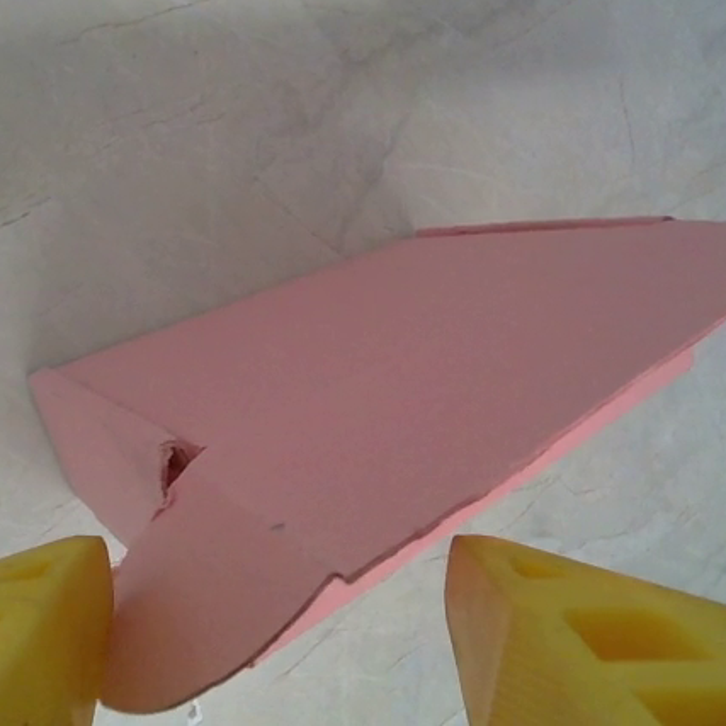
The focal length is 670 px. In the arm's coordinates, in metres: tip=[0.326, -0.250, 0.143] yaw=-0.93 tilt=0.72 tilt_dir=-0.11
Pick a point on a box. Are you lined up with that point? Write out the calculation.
Box: pixel (453, 352)
Spot straight below the gripper: (102, 478)
Gap right in the picture ≈ 0.041 m
Gap up in the picture ≈ 0.031 m
Picture right, in the arm's axes = (cos(yaw), sin(yaw)) = (cos(-0.93), sin(-0.93)) = (0.598, -0.802)
Picture up, in the arm's axes = (-sin(yaw), cos(yaw)) = (0.802, 0.598)
Move = gap right × picture right + gap up × picture up = 0.041 × (0.598, -0.802) + 0.031 × (0.802, 0.598) = (0.049, -0.014) m
Target = tip + move = (0.326, -0.250) + (0.049, -0.014) = (0.375, -0.264) m
Distance to move = √(0.049² + (-0.014)²) = 0.051 m
Lined up (within 0.02 m)? 0.051 ≥ 0.02, so no
